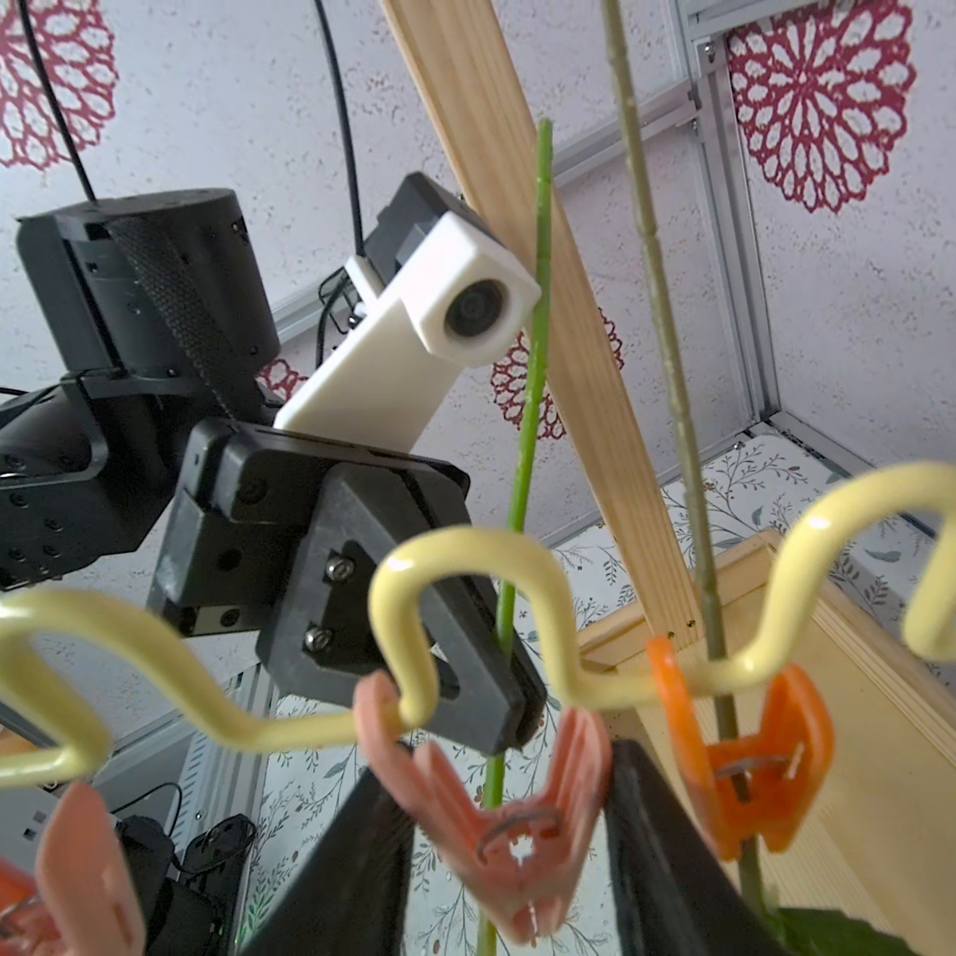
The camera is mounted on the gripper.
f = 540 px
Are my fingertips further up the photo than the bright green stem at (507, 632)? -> no
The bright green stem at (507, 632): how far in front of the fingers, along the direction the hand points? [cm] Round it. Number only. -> 4
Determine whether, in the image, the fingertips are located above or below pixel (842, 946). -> above
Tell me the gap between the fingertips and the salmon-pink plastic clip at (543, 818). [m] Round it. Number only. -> 0.01
